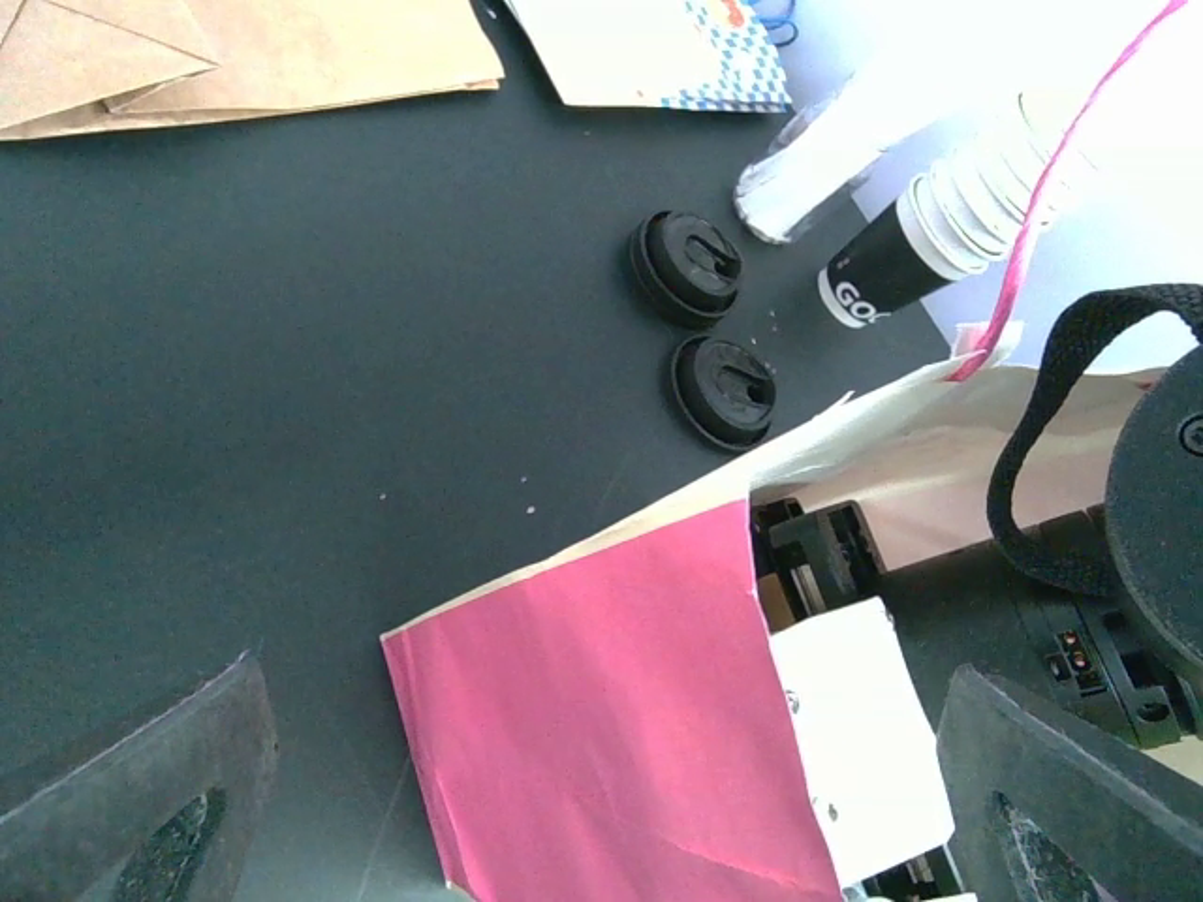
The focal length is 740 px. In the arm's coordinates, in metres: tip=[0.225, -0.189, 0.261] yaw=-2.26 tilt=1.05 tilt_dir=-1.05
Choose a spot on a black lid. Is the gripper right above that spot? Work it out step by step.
Black lid: pixel (724, 389)
Where the gripper would land: (277, 800)
Offset right in the image ~ 0.225 m
Offset up in the image ~ 0.257 m
Image right, in the arm's axes = (cos(yaw), sin(yaw)) = (cos(-2.26), sin(-2.26)) = (-0.636, -0.772)
Image up, in the arm's axes = (-sin(yaw), cos(yaw)) = (0.772, -0.636)
Move = offset right * image right + offset up * image up = 0.225 * (-0.636, -0.772) + 0.257 * (0.772, -0.636) = (0.055, -0.337) m
Goal = tip + move = (0.225, -0.189) + (0.055, -0.337) = (0.280, -0.526) m
Length of the move = sqrt(0.055**2 + (-0.337)**2) = 0.341 m
Lined up (within 0.02 m)? 0.341 >= 0.02, so no
